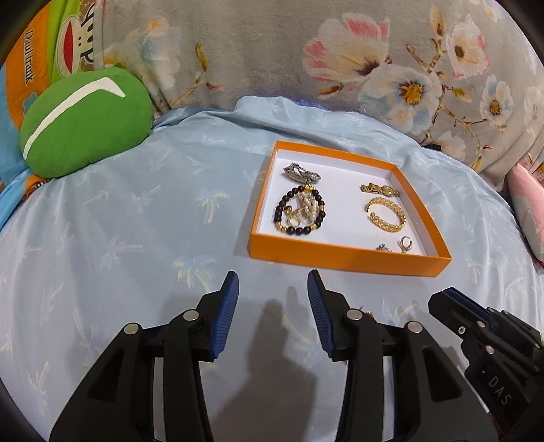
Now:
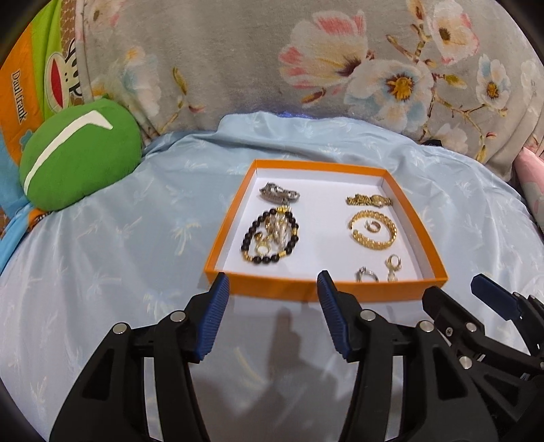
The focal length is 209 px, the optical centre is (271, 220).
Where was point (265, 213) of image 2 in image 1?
[294, 189]
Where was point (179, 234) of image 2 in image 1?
[206, 203]
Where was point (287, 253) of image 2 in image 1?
[317, 226]
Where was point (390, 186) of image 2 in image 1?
[398, 179]
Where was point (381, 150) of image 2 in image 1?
[389, 147]
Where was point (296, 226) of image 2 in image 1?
[322, 203]
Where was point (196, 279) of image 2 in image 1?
[231, 247]
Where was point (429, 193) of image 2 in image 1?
[430, 191]
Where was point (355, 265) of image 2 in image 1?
[375, 241]
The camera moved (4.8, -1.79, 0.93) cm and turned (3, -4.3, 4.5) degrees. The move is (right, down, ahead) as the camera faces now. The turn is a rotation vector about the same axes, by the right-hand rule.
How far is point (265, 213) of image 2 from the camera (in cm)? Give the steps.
Same point in image 1: (294, 189)
Lens distortion: small
Corrected for the turn = (294, 189) rotated by (-3, 4.3, -4.5) degrees = (308, 198)
Shift in x = 308 - 265 = 43 px
Pixels from centre = 308 - 271 = 37 px
Depth = (focal length * move right - pixels from centre * move ahead) / shift = (209 * 4.8 - 37 * 0.93) / 43 = (1003.2 - 34.41) / 43 = 968.79 / 43 = 22.5 cm
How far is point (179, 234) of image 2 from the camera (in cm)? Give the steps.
Same point in image 1: (206, 203)
Lens distortion: too large to triangulate
Depth: about 22.0 cm
